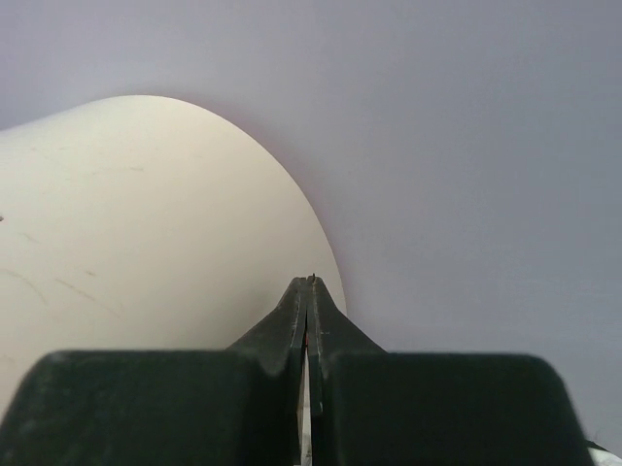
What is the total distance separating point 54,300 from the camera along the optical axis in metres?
0.103

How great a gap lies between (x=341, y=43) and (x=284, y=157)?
0.187 feet

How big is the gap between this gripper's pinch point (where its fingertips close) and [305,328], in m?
0.056

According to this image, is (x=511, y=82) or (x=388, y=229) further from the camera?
(x=388, y=229)

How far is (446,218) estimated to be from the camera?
17.3 cm

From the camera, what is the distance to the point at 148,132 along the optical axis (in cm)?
15.0

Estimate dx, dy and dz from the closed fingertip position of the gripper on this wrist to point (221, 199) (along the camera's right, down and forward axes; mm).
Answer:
(-34, -34, 2)

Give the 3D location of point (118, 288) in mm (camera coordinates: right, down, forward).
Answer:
(-59, 16, 115)

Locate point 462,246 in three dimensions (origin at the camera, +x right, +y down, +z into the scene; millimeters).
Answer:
(71, 4, 180)

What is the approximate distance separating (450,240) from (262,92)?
109mm

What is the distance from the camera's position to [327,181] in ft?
0.591

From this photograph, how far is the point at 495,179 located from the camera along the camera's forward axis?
15.2 cm

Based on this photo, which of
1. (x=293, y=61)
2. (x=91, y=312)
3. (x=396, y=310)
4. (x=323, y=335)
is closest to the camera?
(x=323, y=335)

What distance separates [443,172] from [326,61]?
2.57 inches

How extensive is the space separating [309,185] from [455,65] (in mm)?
81

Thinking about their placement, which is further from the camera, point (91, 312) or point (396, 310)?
point (396, 310)

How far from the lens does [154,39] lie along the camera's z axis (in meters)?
0.167

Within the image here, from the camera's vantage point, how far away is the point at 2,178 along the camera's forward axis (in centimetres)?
11.4

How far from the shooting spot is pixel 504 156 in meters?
0.146

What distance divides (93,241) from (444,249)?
0.486ft

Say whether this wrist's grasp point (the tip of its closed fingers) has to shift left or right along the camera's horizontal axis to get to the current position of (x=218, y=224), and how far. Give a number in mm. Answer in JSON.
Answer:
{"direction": "left", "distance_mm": 34}

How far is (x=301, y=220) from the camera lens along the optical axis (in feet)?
0.602

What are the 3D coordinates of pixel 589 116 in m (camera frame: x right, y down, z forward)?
(0.095, -0.042, 0.129)

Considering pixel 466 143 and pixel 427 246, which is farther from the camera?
pixel 427 246

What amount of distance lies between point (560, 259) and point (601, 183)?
40mm

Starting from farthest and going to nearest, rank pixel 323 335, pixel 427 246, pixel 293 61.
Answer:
1. pixel 427 246
2. pixel 293 61
3. pixel 323 335

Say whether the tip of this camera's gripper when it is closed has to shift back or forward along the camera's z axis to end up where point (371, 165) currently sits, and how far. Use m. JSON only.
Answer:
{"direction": "forward", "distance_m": 0.019}
